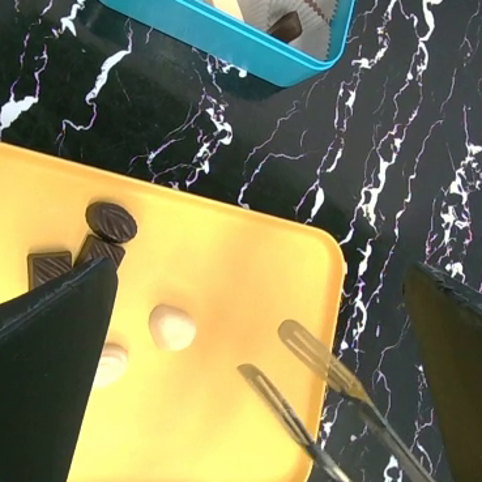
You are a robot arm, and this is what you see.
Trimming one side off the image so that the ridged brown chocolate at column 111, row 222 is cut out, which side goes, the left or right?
left
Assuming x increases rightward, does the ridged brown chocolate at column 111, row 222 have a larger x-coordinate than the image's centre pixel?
no
